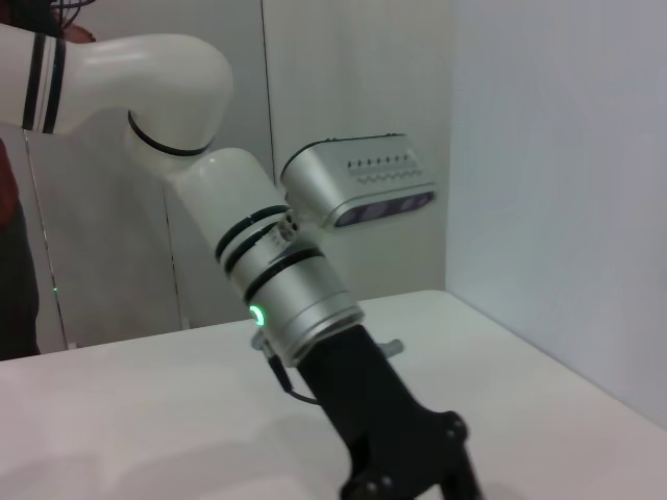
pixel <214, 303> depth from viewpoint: 2.00 m
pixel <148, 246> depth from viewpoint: 1.86 m
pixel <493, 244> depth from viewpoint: 0.74 m
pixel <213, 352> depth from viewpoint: 0.68 m
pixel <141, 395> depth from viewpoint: 0.61 m
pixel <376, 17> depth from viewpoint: 1.25 m
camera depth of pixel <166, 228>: 1.86 m
